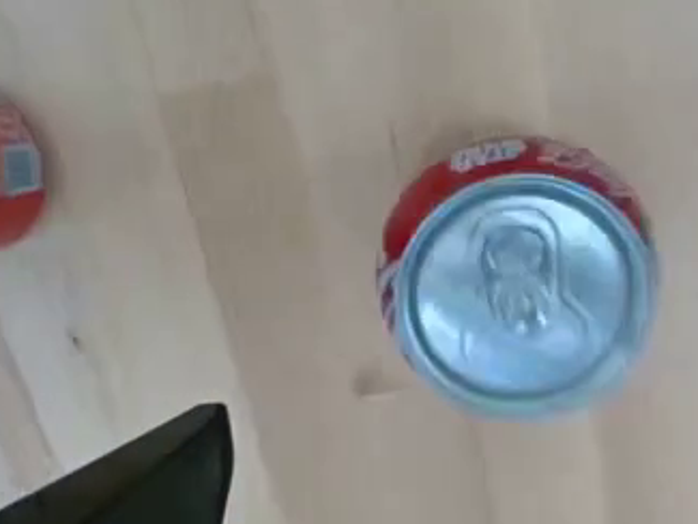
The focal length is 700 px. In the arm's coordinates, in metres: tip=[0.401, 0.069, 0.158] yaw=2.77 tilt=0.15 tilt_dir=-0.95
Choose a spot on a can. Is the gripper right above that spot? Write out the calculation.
Can: pixel (518, 282)
Going straight down, the gripper lands at: (489, 359)
Offset right in the picture: about 0.006 m
Offset up in the picture: about 0.017 m
Picture right, in the arm's axes = (cos(yaw), sin(yaw)) = (cos(2.77), sin(2.77)) = (-0.932, 0.363)
Picture up, in the arm's axes = (-sin(yaw), cos(yaw)) = (-0.363, -0.932)
Move = offset right * picture right + offset up * picture up = 0.006 * (-0.932, 0.363) + 0.017 * (-0.363, -0.932) = (-0.012, -0.014) m
Target = tip + move = (0.401, 0.069) + (-0.012, -0.014) = (0.389, 0.055) m
Distance to move = sqrt((-0.012)^2 + (-0.014)^2) = 0.018 m
Lined up (within 0.02 m)? 0.018 < 0.02, so yes
